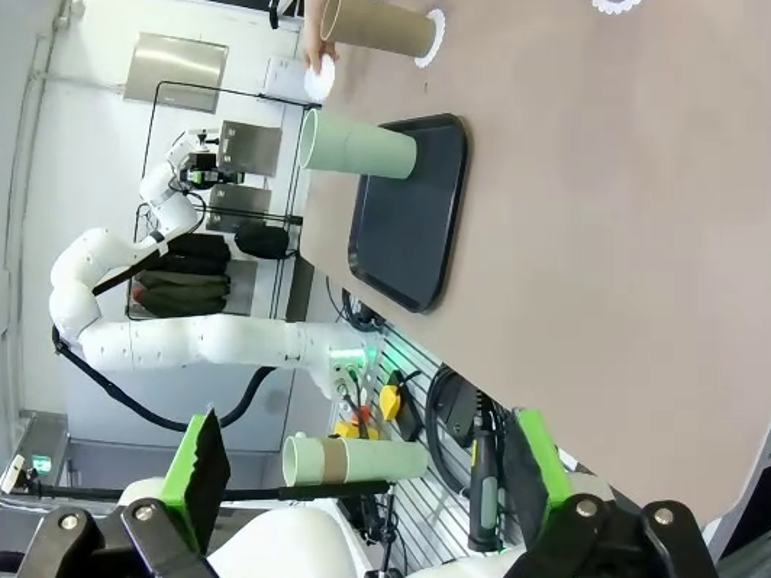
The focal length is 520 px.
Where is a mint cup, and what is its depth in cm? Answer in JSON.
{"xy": [338, 144], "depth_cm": 68.9}
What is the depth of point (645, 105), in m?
0.35
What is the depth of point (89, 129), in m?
4.07
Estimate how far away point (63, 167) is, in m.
4.07
